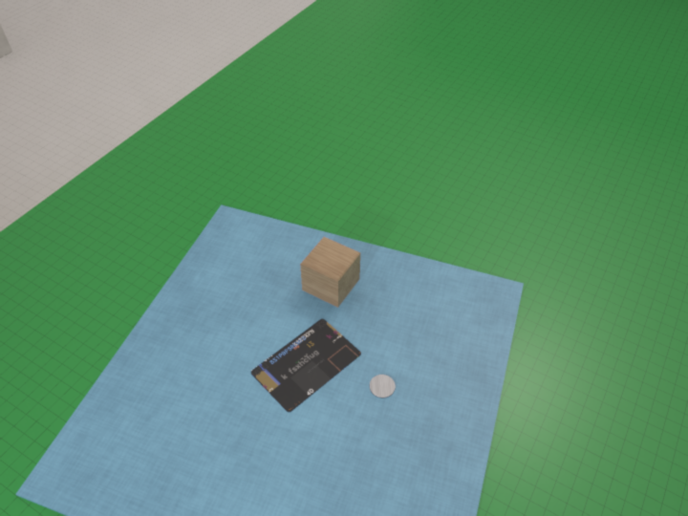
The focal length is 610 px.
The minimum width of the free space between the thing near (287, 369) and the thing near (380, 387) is 2.4 centimetres.
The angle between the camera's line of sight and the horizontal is 48 deg.
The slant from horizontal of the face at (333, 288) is 90 deg.
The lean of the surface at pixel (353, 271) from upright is 1 deg.
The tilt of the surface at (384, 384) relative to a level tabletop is 0 deg.
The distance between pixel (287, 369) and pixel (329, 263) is 10.4 centimetres.
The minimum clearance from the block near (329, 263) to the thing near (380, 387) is 8.1 centimetres.
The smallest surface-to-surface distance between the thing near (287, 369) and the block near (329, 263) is 1.8 centimetres.
